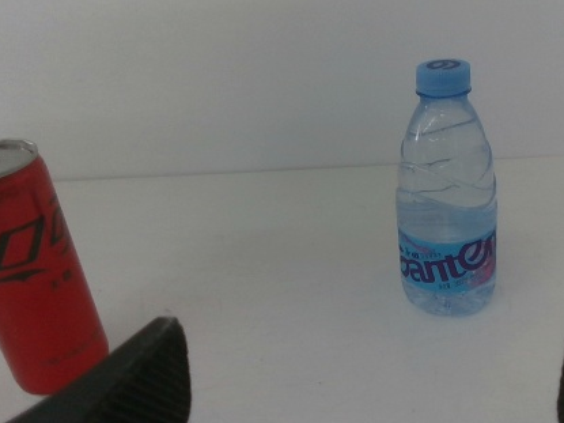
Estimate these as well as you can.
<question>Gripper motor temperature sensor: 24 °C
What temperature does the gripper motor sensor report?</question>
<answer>The gripper motor sensor reports 24 °C.</answer>
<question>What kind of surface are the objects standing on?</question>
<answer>A plain white surface</answer>
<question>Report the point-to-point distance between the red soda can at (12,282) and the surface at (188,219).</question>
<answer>0.238 m</answer>
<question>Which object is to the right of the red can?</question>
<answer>A clear plastic water bottle</answer>
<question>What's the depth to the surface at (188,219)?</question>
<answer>0.573 m</answer>
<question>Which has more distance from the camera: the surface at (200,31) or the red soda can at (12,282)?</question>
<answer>The surface at (200,31)</answer>
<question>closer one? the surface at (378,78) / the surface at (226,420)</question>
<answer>The surface at (226,420)</answer>
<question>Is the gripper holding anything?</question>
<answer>No, it isn't holding anything</answer>
